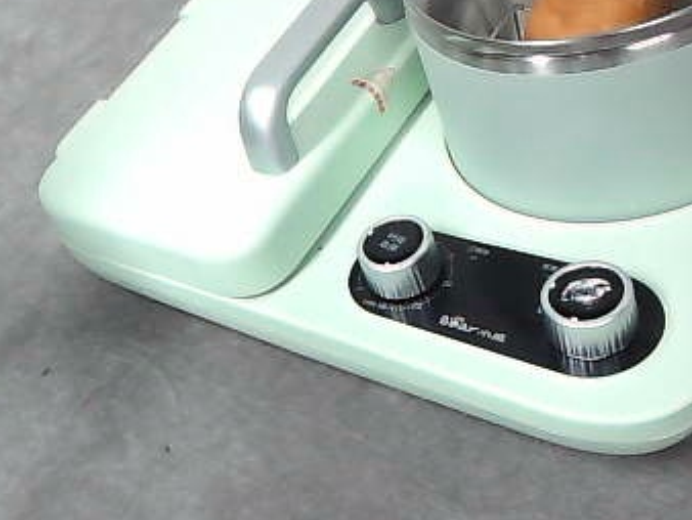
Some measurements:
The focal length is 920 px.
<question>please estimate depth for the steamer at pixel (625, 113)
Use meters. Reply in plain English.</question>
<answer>Relative to the camera, the steamer at pixel (625, 113) sits at a depth of 0.359 m.</answer>
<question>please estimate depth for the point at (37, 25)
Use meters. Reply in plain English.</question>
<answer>Relative to the camera, the point at (37, 25) sits at a depth of 0.809 m.</answer>
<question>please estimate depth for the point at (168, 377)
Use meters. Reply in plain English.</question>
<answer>Relative to the camera, the point at (168, 377) sits at a depth of 0.491 m.</answer>
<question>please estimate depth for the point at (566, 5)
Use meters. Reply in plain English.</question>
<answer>Relative to the camera, the point at (566, 5) sits at a depth of 0.385 m.</answer>
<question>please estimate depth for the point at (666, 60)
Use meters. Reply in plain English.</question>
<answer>Relative to the camera, the point at (666, 60) sits at a depth of 0.343 m.</answer>
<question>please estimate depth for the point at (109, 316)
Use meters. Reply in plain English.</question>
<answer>Relative to the camera, the point at (109, 316) sits at a depth of 0.538 m.</answer>
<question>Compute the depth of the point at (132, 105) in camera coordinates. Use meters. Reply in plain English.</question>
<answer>The camera sees the point at (132, 105) at a depth of 0.514 m.</answer>
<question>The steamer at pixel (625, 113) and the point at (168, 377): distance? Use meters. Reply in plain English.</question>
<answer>A straight line from the steamer at pixel (625, 113) to the point at (168, 377) would be 0.265 m long.</answer>
